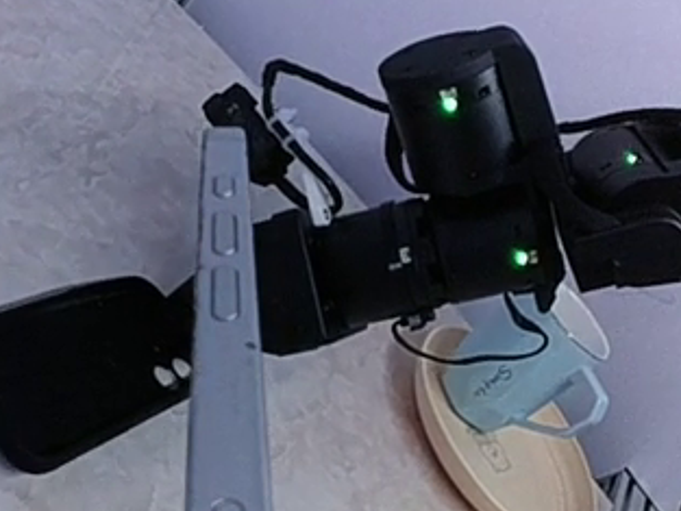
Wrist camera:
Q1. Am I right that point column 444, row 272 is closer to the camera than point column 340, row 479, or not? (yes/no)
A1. yes

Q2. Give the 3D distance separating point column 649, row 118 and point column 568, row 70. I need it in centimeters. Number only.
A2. 36.9

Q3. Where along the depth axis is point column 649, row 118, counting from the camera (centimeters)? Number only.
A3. 36.1

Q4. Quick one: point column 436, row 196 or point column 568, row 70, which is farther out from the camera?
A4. point column 568, row 70

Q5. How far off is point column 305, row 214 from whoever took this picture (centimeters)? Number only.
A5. 36.7

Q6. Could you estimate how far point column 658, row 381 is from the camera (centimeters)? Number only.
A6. 72.1

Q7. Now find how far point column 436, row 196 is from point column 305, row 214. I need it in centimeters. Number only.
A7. 6.3

